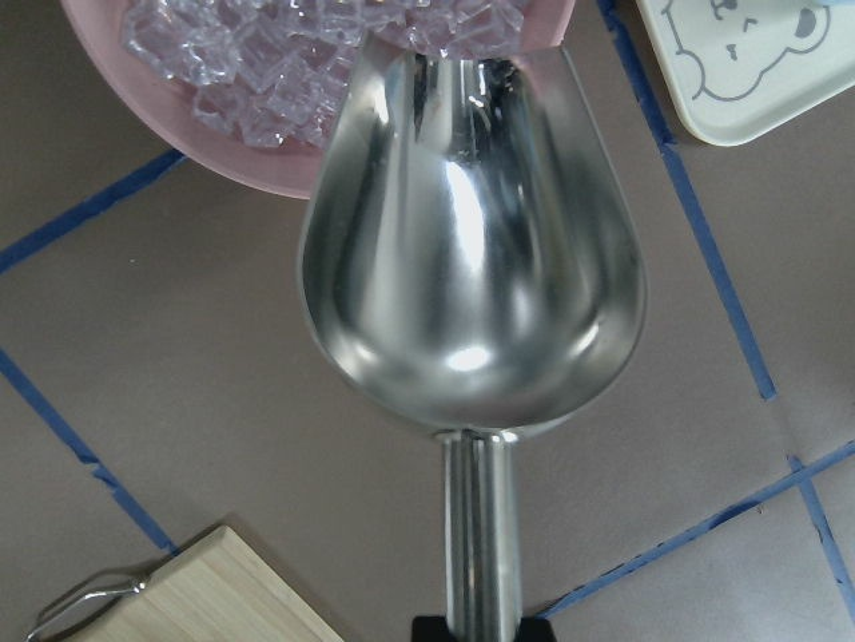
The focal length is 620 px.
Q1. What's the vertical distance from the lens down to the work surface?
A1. 35.9 cm

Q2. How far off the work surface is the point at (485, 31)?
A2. 6.1 cm

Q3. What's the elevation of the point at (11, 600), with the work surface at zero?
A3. 0.0 cm

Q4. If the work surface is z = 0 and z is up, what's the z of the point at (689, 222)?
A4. 0.0 cm

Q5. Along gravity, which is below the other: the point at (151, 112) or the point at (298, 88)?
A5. the point at (298, 88)

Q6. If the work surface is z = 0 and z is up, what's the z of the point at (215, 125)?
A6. 6.2 cm

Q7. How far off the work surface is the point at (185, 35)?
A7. 6.3 cm

